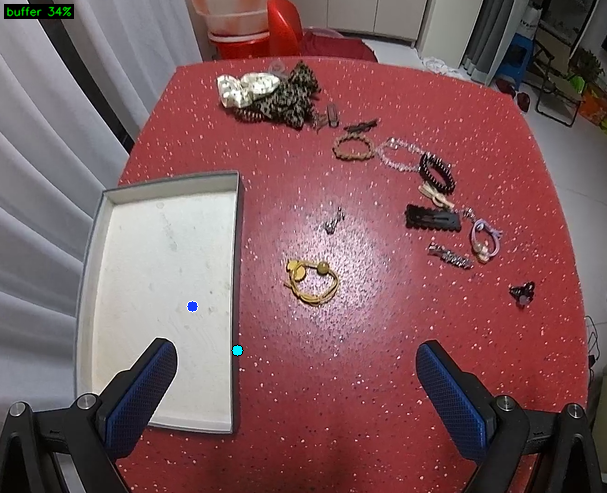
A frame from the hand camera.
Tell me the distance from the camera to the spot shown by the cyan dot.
27.8 cm or so.

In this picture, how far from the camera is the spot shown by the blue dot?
I'd estimate 29.9 cm.

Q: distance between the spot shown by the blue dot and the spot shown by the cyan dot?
About 7.3 cm.

